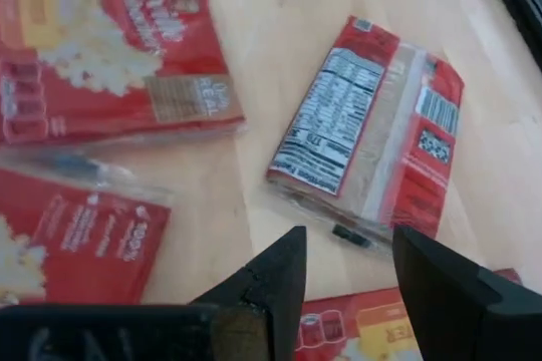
[request] Which way is the red packet at (78, 230), left or right of the gripper jaws? Tell me briefly.
[reply] Left, no doubt.
